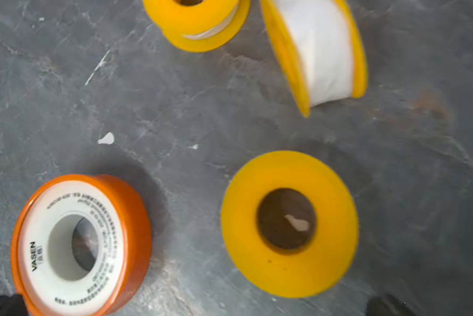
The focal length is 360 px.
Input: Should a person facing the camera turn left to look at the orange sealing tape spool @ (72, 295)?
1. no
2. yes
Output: 1
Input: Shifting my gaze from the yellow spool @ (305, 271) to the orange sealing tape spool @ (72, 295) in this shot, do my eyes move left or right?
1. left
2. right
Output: 1
